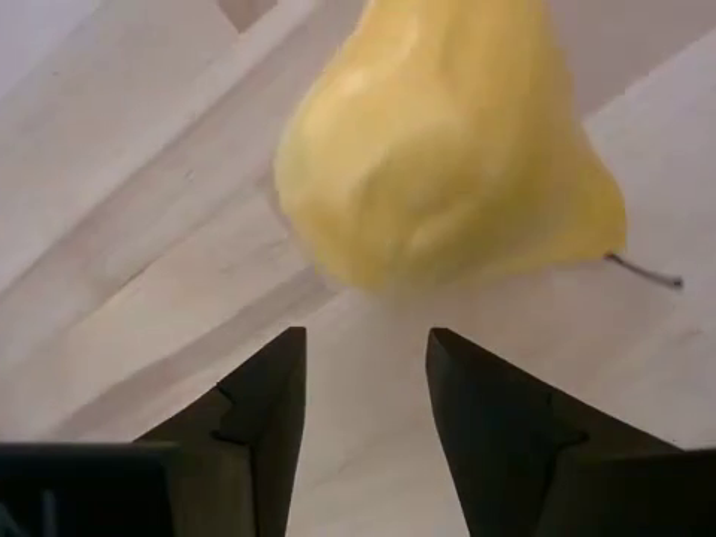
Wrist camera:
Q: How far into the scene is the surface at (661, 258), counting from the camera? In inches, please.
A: 5.9 in
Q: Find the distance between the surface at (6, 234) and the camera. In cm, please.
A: 17.6 cm
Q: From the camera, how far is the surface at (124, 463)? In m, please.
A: 0.033 m
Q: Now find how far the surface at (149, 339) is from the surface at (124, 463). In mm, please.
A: 146 mm
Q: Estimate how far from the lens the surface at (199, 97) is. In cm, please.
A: 17.0 cm
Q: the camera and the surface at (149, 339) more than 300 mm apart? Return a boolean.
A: false
